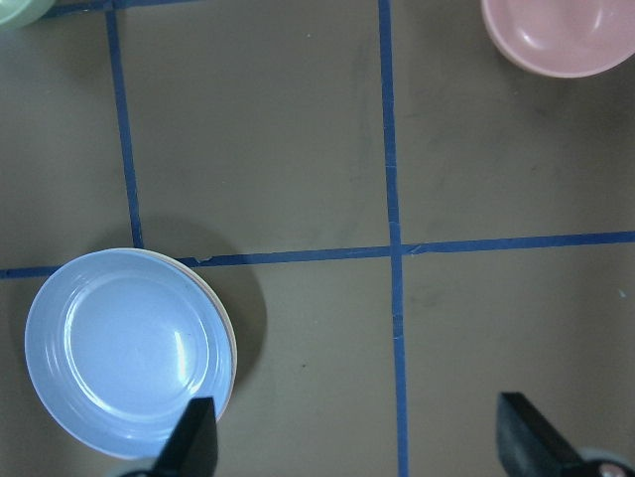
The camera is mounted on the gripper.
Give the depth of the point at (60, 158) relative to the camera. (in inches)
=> 17.4in
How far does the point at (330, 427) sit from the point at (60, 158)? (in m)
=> 0.373m
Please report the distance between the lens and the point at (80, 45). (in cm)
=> 42.5cm
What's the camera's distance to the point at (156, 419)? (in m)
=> 0.464m
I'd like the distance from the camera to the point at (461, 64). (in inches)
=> 15.9in
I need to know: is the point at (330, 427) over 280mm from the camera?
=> yep
